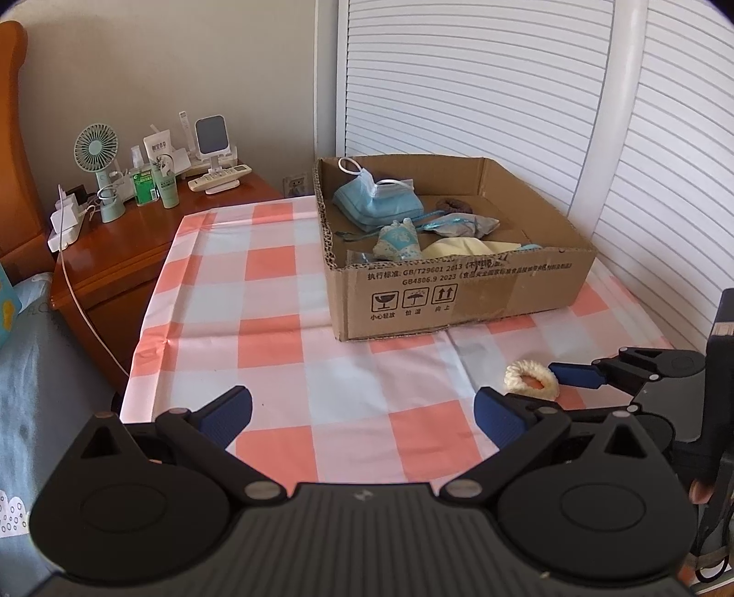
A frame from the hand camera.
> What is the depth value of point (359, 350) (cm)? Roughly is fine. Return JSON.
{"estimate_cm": 28}
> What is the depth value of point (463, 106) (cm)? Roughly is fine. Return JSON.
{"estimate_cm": 57}
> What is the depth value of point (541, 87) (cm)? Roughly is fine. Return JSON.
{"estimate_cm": 42}
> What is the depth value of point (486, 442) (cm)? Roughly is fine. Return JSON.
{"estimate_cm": 22}
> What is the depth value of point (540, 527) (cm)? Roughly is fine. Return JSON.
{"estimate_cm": 4}
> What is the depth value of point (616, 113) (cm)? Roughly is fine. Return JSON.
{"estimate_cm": 31}
